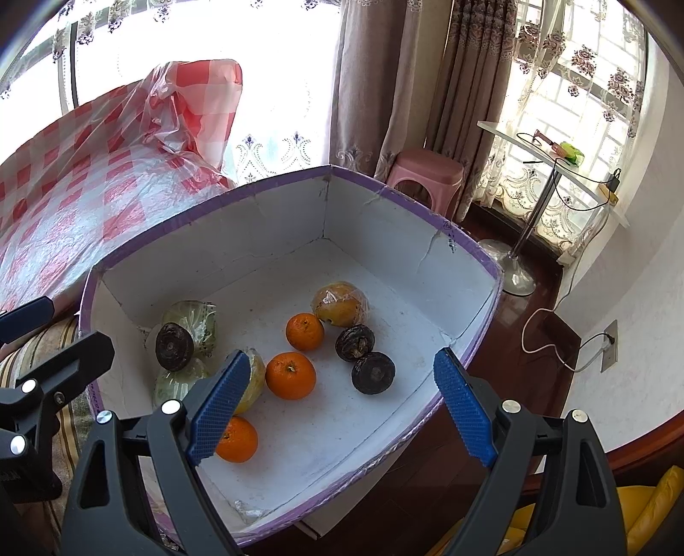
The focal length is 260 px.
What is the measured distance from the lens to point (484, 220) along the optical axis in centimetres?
147.9

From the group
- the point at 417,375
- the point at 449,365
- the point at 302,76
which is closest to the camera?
the point at 449,365

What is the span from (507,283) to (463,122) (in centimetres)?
86.3

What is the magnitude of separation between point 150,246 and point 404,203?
0.264m

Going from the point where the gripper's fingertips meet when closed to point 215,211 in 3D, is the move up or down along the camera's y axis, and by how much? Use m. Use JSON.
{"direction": "up", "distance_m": 0.111}

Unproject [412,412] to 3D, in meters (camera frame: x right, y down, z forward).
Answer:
(0.065, 0.122, 0.223)

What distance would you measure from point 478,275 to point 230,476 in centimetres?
29.3

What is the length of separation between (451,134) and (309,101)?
0.752 m

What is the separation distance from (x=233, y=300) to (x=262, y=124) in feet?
2.952

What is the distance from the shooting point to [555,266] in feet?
4.068

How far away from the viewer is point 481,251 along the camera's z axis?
22.0cm

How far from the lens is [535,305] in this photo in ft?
3.688

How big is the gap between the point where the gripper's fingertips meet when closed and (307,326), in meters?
0.120

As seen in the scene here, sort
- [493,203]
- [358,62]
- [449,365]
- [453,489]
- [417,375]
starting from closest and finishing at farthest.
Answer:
[449,365] → [417,375] → [453,489] → [358,62] → [493,203]

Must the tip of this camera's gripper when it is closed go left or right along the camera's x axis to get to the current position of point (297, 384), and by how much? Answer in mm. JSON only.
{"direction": "left", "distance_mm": 39}

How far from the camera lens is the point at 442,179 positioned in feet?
3.013

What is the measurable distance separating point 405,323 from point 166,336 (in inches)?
9.79

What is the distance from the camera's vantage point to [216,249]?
0.267 m

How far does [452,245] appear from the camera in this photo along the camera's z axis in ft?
0.813

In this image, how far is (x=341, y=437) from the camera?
0.676 ft

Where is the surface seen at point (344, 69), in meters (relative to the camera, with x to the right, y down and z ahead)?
(0.002, -0.787, 0.731)

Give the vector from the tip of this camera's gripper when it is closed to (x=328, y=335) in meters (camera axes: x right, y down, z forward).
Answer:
(-0.017, 0.018, 0.144)

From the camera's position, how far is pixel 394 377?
230 mm

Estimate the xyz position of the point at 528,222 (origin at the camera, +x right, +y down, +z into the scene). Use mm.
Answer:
(914, -305, 1045)

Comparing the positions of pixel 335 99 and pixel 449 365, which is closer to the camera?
pixel 449 365

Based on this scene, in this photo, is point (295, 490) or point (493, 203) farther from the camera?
point (493, 203)

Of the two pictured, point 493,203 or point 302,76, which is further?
point 493,203
